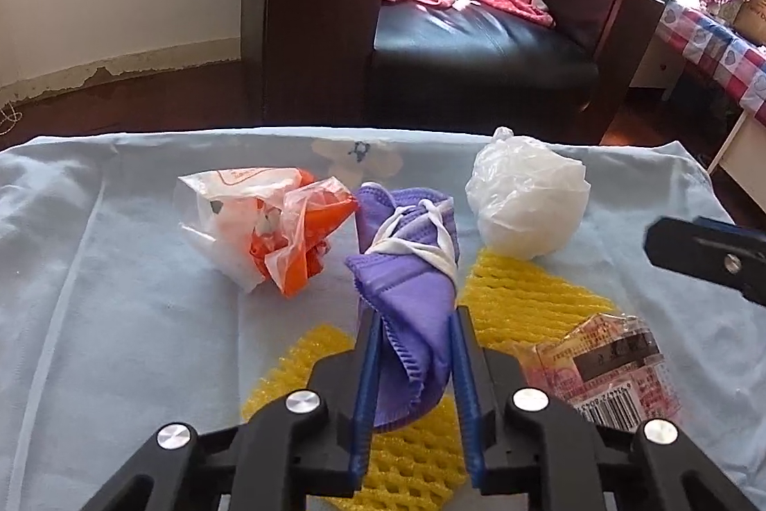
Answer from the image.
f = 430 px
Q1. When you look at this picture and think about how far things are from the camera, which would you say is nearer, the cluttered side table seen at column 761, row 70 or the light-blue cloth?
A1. light-blue cloth

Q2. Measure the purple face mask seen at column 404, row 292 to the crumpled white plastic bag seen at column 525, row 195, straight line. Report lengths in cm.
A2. 9.4

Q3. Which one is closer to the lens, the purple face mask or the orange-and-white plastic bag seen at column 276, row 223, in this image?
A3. purple face mask

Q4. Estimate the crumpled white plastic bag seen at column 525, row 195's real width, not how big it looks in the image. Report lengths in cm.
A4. 6.1

